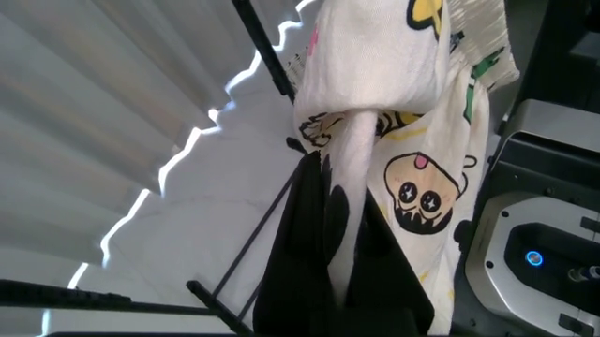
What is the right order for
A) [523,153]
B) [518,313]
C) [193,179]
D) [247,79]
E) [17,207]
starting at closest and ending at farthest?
[518,313] < [523,153] < [17,207] < [193,179] < [247,79]

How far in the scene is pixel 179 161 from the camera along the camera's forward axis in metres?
1.544

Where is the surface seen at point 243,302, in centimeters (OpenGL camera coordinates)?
(-20.7, -49.0, -112.0)

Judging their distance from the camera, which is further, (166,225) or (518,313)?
(166,225)

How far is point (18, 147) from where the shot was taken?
3.356 ft

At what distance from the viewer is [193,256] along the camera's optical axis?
4.171ft

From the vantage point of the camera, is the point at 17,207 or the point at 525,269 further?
the point at 17,207

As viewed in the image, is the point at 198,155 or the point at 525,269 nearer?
the point at 525,269

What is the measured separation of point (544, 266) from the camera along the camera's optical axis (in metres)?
0.316

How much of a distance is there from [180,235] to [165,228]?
0.095 metres

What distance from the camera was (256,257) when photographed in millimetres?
1185

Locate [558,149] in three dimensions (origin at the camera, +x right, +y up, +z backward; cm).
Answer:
(29.9, 2.4, -35.0)

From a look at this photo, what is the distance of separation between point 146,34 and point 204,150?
56.9cm

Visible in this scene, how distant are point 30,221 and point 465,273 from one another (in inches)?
57.25

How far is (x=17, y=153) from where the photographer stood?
1.028 meters

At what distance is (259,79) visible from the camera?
1.643 metres

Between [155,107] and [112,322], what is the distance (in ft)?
3.054

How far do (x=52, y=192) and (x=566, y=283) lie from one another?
150.6 centimetres

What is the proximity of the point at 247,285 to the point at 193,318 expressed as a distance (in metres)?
0.242

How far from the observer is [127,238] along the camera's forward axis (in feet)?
4.640

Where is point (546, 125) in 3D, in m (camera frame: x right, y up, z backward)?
(0.286, 0.051, -0.351)

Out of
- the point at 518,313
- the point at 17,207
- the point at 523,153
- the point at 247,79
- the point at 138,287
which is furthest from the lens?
the point at 247,79

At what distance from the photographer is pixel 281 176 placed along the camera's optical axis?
1.322 meters
